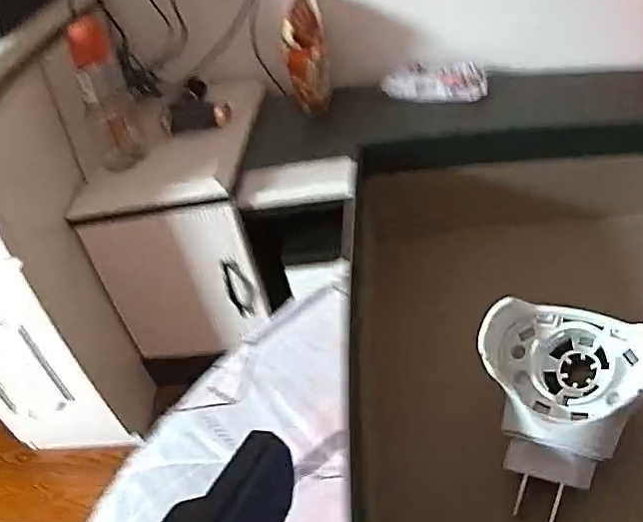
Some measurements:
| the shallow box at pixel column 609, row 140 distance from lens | 0.263 m |
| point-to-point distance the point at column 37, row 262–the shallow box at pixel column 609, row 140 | 0.846 m |
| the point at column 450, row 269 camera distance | 0.276 m |
